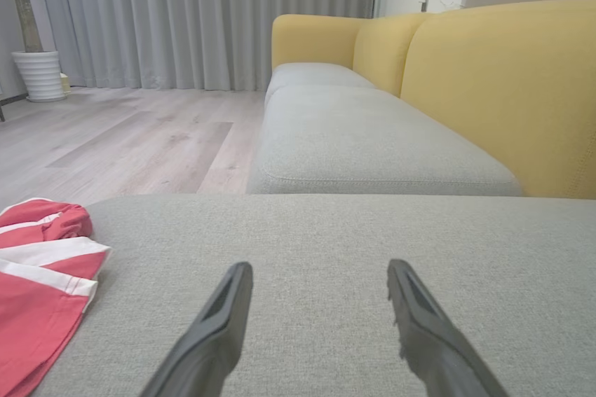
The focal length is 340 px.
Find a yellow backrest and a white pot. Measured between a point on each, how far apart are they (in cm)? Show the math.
Yellow backrest: at (590, 85), depth ≈ 59.4 cm
White pot: at (38, 63), depth ≈ 259.8 cm
Difference across the image ≈ 291.7 cm
Depth difference = 259.8 - 59.4 = 200.4 cm
Straight-line distance = √(difference across the image² + depth difference²) = √(291.7² + 200.4²) = 353.9 cm
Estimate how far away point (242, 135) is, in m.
2.098
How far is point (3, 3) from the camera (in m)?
2.460
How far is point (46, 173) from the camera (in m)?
1.447
